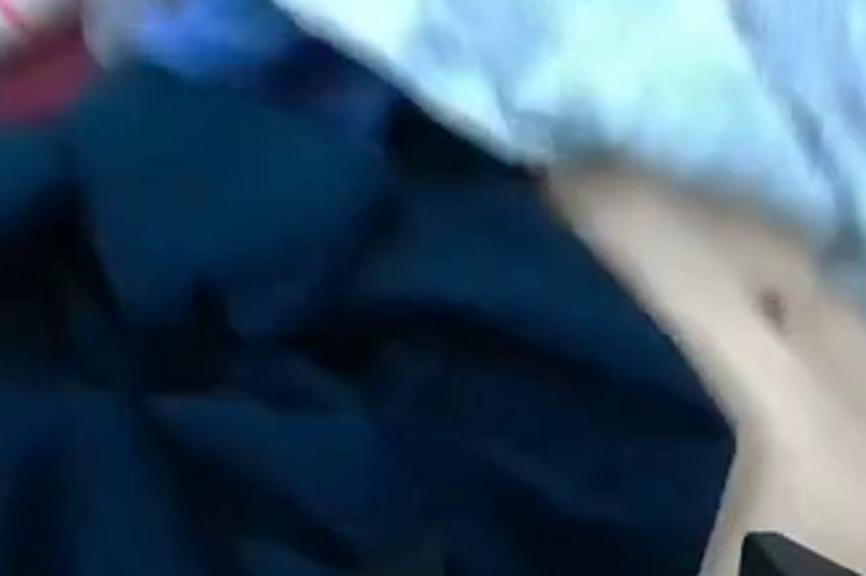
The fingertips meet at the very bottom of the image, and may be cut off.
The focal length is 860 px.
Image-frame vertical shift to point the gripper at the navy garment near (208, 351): up
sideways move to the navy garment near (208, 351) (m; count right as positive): -0.05
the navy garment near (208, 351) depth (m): 0.12
